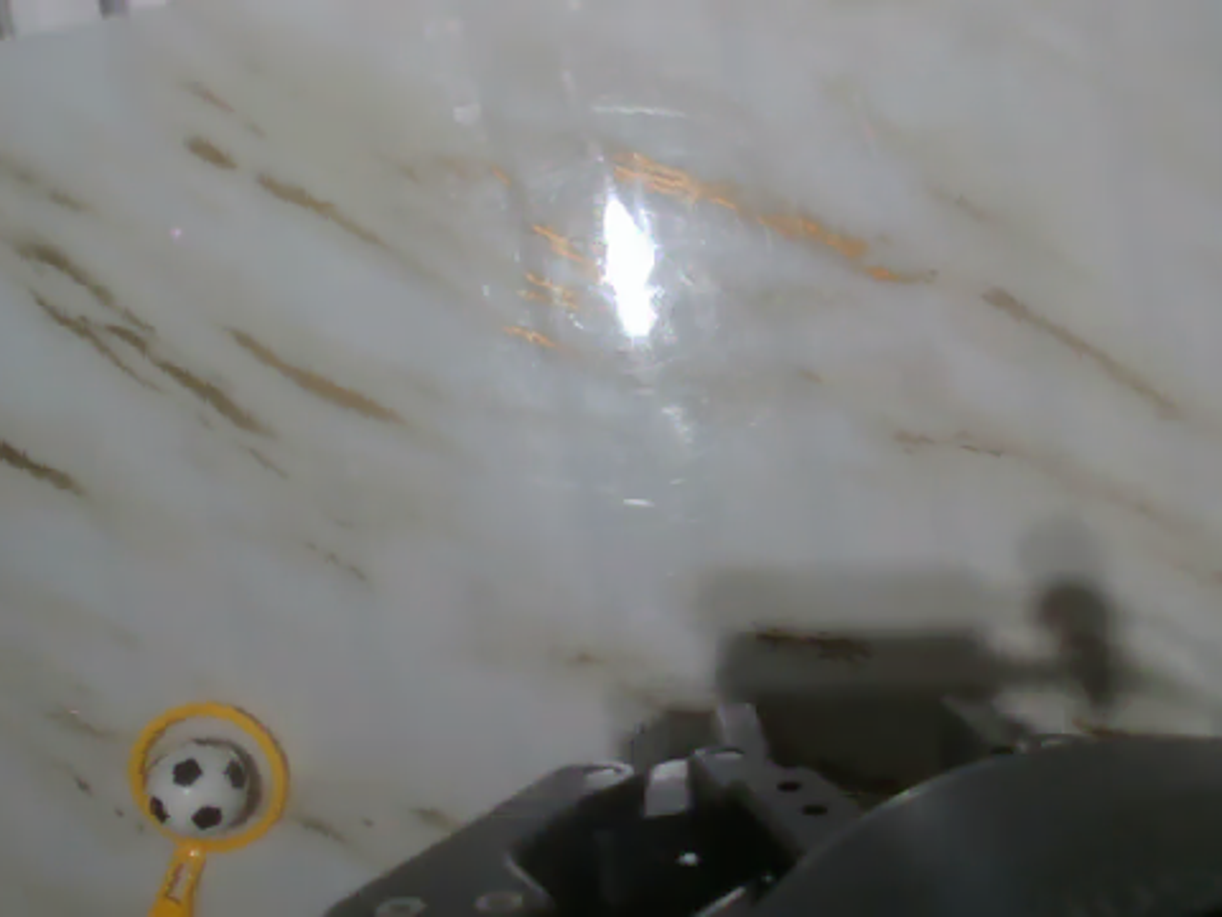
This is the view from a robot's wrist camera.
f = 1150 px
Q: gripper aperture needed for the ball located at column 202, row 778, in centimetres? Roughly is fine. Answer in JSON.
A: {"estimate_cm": 4}
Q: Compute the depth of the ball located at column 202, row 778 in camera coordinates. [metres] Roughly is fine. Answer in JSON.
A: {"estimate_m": 0.46}
